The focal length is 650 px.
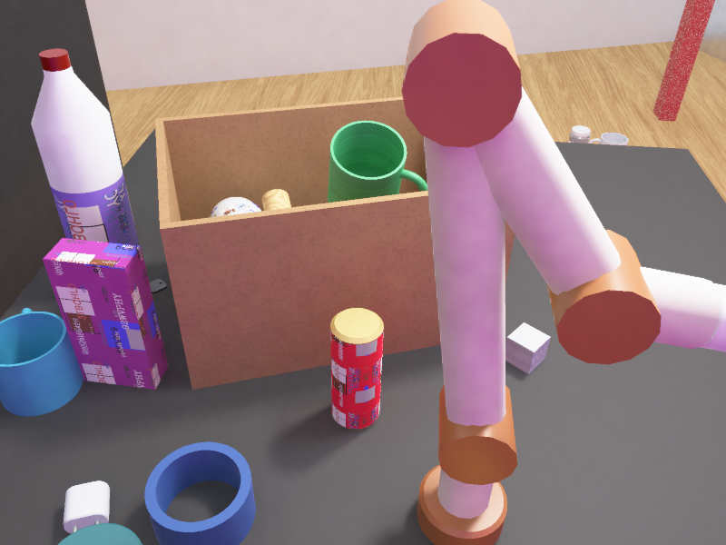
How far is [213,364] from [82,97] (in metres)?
0.34

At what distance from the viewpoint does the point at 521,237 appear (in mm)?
401

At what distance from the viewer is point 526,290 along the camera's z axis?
90.4 centimetres

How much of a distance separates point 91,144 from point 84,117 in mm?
32

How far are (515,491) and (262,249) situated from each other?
0.35m

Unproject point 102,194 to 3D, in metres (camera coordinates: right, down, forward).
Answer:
(-0.323, -0.096, 0.802)

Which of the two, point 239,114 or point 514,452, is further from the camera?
point 239,114

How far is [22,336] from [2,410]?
83mm

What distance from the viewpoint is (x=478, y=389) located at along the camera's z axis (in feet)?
1.58

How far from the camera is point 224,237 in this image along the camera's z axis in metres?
0.64

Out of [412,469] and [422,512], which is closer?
[422,512]

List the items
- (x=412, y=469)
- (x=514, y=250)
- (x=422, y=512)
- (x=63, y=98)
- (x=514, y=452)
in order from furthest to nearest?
1. (x=514, y=250)
2. (x=63, y=98)
3. (x=412, y=469)
4. (x=422, y=512)
5. (x=514, y=452)

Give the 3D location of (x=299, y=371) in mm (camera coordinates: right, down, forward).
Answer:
(-76, 117, 771)

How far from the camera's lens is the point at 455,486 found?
1.838ft

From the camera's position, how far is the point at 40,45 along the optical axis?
1.08 meters

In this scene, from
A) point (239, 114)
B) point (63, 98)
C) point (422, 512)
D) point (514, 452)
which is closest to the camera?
point (514, 452)

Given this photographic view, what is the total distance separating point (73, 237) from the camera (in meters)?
0.83

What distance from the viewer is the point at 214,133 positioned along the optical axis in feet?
2.74

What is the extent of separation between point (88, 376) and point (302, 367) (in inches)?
9.69

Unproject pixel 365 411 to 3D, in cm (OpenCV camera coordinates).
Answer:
(0.2, 14.6, 68.3)

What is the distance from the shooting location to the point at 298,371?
30.31 inches

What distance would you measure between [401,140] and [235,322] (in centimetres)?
27.3
